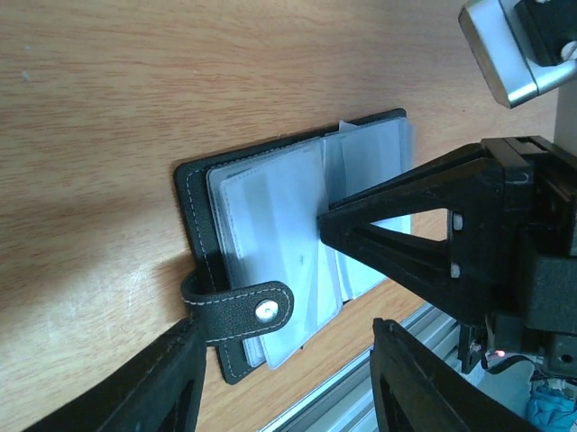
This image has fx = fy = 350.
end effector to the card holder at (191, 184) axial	5.1 cm
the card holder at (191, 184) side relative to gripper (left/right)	left
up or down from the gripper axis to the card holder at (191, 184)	up
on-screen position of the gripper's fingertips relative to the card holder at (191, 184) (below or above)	below
